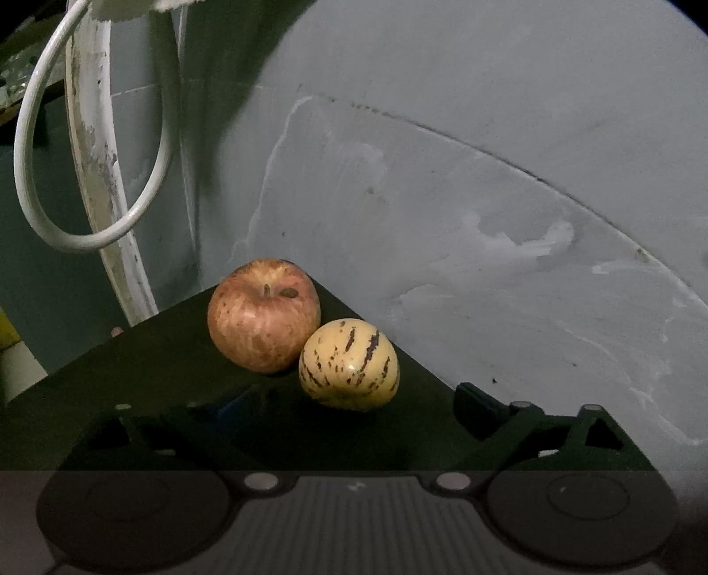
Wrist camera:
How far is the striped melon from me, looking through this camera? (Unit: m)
0.155 m
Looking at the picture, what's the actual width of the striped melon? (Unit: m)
0.052 m
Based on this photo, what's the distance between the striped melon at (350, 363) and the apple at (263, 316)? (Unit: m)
0.050 m
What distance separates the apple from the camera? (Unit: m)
0.162 m
